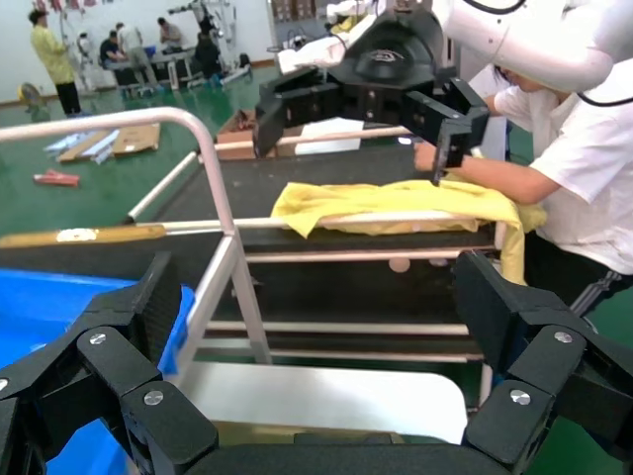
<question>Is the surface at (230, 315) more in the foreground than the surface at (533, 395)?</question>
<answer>No</answer>
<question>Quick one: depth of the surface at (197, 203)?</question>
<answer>The surface at (197, 203) has a depth from the camera of 54.4 inches.</answer>
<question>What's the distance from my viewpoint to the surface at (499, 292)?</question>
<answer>The camera is separated from the surface at (499, 292) by 5.1 inches.</answer>
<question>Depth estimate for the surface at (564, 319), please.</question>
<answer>The camera sees the surface at (564, 319) at a depth of 4.6 inches.</answer>
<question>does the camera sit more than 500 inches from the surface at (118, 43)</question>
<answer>No</answer>
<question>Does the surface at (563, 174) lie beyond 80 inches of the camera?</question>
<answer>No</answer>
